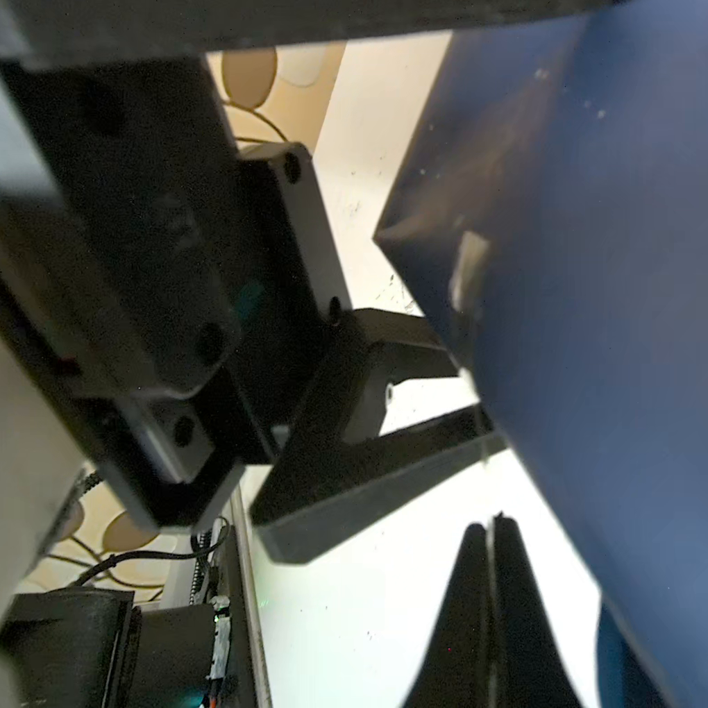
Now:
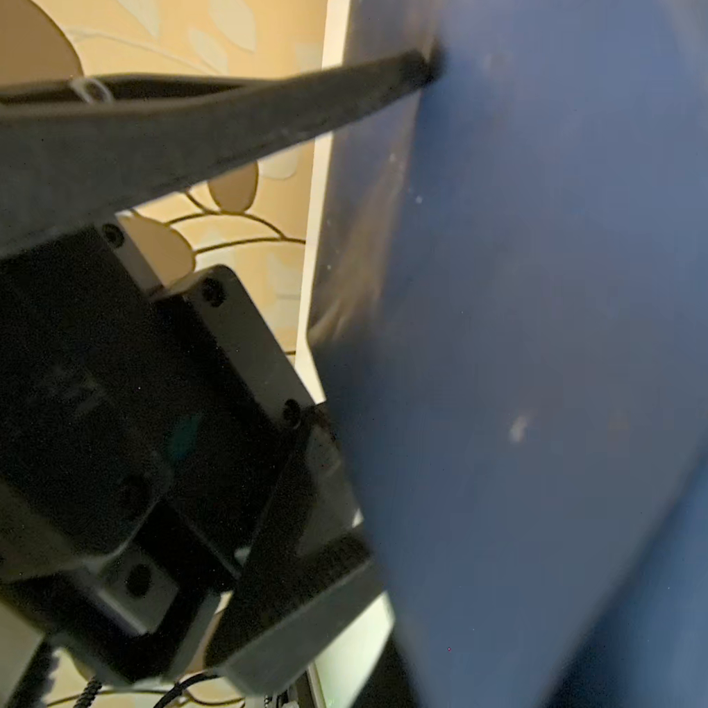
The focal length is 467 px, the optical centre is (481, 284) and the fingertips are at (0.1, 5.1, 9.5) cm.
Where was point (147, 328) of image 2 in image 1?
[230, 185]
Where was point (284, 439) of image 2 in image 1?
[324, 334]
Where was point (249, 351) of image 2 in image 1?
[309, 238]
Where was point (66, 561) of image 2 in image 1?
[147, 389]
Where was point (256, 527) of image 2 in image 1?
[296, 409]
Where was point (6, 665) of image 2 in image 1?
[58, 477]
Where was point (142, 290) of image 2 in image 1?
[229, 146]
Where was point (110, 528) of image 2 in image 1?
[189, 368]
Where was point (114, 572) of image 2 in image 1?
[164, 414]
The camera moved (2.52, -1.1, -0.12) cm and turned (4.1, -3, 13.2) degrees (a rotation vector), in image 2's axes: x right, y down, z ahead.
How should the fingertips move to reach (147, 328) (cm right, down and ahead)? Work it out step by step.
Same point in image 1: (230, 185)
Lens distortion: small
With the camera's turn undone = (230, 185) rotated by (-4.1, 3, -13.2) degrees = (251, 276)
Disparity in x = 251 − 147 = 104 px
Pixels from centre = 251 − 481 = -230 px
Depth = (focal length × move right − pixels from centre × move ahead) / disparity = (467 × 2.52 − (-230) × (-0.12)) / 104 = (1176.84 − 27.6) / 104 = 1149.24 / 104 = 11.1 cm
Right of the camera = (x − centre x) × depth / focal length = (147 − 481) × 11.1 / 467 = -7.9 cm
Down from the camera = (y − centre y) × depth / focal length = (328 − 284) × 11.1 / 467 = 1.0 cm
Offset = (right, down, depth) − fingertips = (-7.9, 1.0, 11.1) − (0.1, 5.1, 9.5) = (-8.0, -4.1, 1.6) cm
Would closing now pinch that exact spot? no
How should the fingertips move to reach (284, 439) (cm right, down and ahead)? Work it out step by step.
Same point in image 1: (324, 334)
Lens distortion: small
With the camera's turn undone = (324, 334) rotated by (-4.1, 3, -13.2) degrees = (368, 399)
Disparity in x = 368 − 284 = 84 px
Pixels from centre = 368 − 481 = -113 px
Depth = (focal length × move right − pixels from centre × move ahead) / disparity = (467 × 2.52 − (-113) × (-0.12)) / 84 = (1176.84 − 13.56) / 84 = 1163.28 / 84 = 13.8 cm
Right of the camera ≈ -5.9 cm
Down from the camera ≈ 4.3 cm
Offset = (right, down, depth) − fingertips = (-5.9, 4.3, 13.8) − (0.1, 5.1, 9.5) = (-6.0, -0.8, 4.3) cm
Would closing now pinch that exact spot? no
